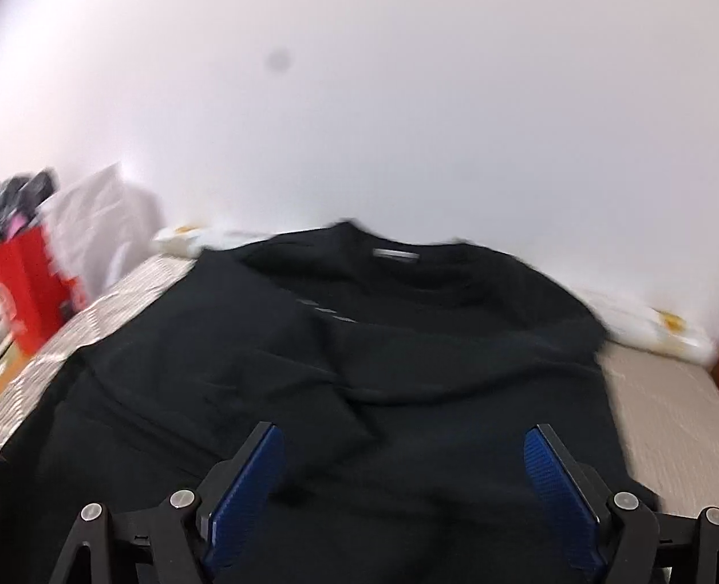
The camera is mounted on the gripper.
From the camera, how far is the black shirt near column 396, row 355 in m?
Roughly 0.318 m from the viewpoint.
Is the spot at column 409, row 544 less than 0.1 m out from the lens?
no
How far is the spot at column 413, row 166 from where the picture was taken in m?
The depth is 0.428 m.
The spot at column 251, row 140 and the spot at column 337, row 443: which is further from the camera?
The spot at column 251, row 140 lies farther out.
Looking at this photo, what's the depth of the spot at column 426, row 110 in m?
The depth is 0.390 m.
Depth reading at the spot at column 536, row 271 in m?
It's 0.400 m away.
